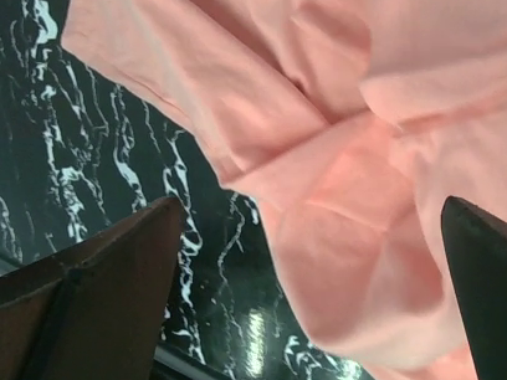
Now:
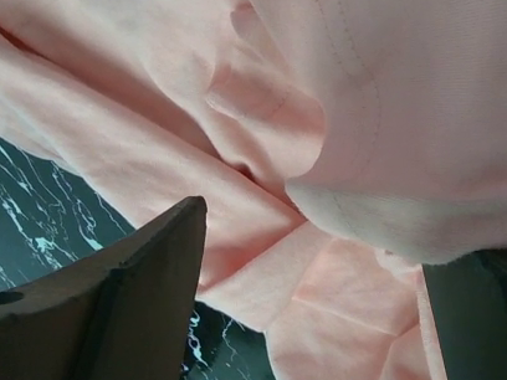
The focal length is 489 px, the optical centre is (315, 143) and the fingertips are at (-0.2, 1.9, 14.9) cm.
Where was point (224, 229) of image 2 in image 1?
[271, 128]
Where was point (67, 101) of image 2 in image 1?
[184, 14]
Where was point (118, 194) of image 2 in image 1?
[202, 85]
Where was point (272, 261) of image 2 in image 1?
[305, 151]
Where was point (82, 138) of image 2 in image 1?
[185, 42]
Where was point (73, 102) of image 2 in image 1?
[188, 15]
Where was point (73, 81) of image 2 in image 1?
[191, 3]
